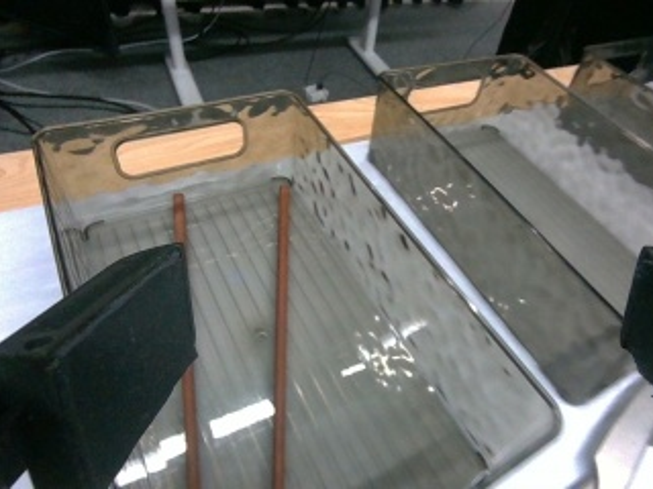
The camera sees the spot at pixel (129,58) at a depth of 169.7 centimeters.
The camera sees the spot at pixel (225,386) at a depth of 24.4 centimeters.
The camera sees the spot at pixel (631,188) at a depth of 32.4 centimeters.
